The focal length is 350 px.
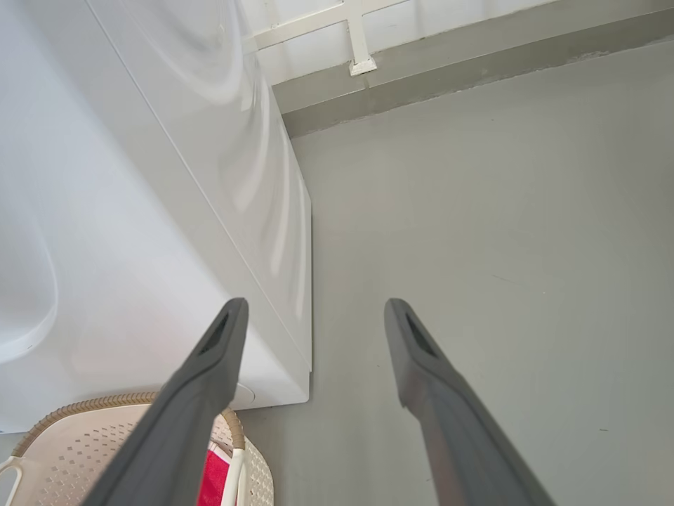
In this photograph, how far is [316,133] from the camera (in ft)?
3.342

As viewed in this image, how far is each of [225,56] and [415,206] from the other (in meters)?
0.429

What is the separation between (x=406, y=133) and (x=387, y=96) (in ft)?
0.522

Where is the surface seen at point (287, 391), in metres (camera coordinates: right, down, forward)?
(-0.061, 0.167, 0.401)

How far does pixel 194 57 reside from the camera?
0.299 metres

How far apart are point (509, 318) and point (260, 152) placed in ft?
1.314

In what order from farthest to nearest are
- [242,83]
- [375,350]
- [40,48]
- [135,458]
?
1. [375,350]
2. [242,83]
3. [40,48]
4. [135,458]

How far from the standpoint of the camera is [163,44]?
0.816ft

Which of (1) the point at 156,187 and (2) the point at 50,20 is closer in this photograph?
(2) the point at 50,20

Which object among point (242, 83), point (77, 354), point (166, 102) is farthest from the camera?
point (242, 83)

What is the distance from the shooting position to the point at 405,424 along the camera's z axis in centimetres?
41.4

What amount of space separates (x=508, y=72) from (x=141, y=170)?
1032 mm

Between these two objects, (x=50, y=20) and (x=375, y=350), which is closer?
(x=50, y=20)

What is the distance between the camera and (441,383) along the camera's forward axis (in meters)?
0.074

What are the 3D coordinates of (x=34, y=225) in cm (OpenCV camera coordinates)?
(-19.8, -1.9, 20.6)

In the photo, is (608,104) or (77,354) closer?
(77,354)

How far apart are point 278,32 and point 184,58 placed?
83.3 cm

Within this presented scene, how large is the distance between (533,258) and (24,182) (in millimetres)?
599

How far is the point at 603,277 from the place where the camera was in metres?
0.496

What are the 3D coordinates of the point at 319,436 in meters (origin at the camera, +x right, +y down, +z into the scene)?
(-0.023, 0.234, 0.422)

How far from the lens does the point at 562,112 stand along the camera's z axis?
79.7cm

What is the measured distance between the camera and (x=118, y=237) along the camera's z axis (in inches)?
8.55

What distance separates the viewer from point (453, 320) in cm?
50.0
